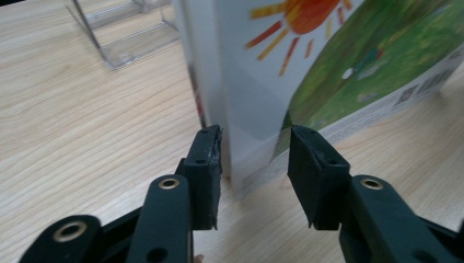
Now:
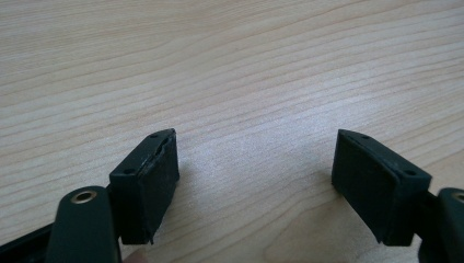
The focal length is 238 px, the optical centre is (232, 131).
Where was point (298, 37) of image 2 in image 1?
[120, 129]
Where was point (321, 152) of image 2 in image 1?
hidden
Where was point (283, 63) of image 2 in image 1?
[103, 157]
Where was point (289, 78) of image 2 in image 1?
[106, 170]
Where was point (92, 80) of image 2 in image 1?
out of view
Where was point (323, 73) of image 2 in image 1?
[136, 157]
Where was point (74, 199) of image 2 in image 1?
on the gripper
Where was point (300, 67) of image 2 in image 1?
[117, 157]
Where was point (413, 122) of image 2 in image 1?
hidden
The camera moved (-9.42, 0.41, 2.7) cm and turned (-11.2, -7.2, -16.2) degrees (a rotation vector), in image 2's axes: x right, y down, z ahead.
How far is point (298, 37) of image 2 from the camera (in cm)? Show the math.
In image 1: (120, 129)
Lens distortion: small
With the camera's turn undone = (120, 129) rotated by (11.2, 7.2, 16.2) degrees = (163, 57)
Disparity in x = 163 - 298 = -135 px
Pixels from centre = 163 - 232 = -69 px
Depth = (focal length * move right - pixels from centre * move ahead) / disparity = (238 * (-9.42) - (-69) * 2.7) / (-135) = (-2241.96 - (-186.3)) / (-135) = -2055.66 / (-135) = 15.2 cm
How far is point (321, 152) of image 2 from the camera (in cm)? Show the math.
In image 1: hidden, so can't triangulate
Estimated depth ~ 11.4 cm
